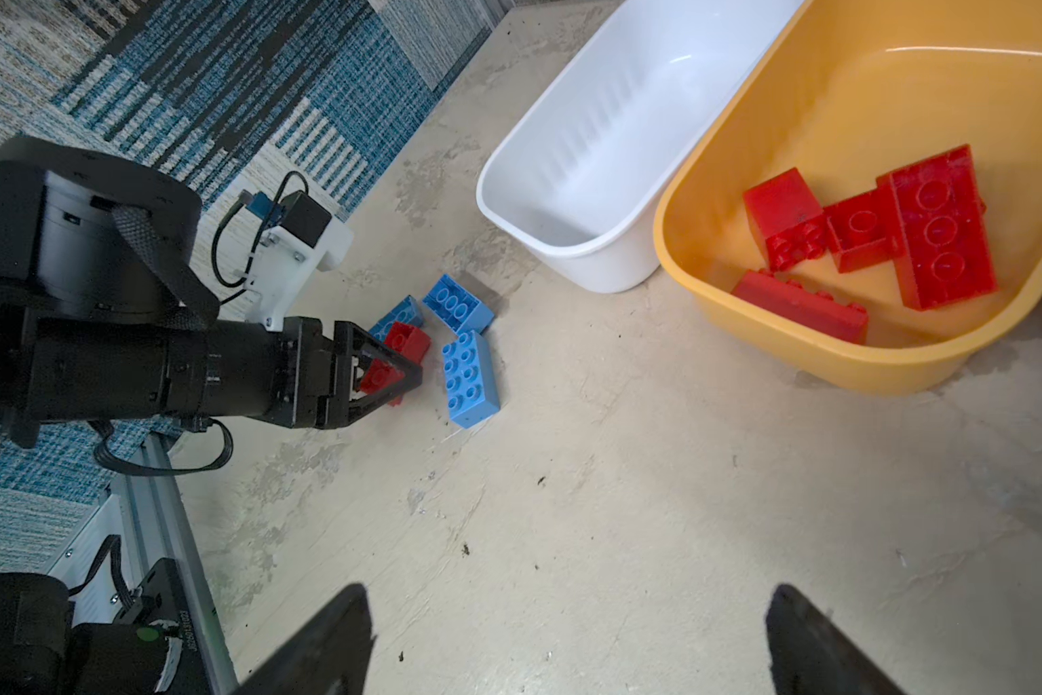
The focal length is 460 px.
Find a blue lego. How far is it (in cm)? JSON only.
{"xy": [470, 375], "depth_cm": 33.1}
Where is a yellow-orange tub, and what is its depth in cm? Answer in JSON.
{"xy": [1021, 56], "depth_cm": 26.1}
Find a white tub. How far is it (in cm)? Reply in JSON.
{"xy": [574, 178], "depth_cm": 40.8}
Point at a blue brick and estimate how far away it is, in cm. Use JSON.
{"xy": [407, 313], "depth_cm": 42.1}
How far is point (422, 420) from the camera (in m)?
0.37
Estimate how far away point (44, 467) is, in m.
0.52
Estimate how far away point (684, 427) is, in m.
0.27
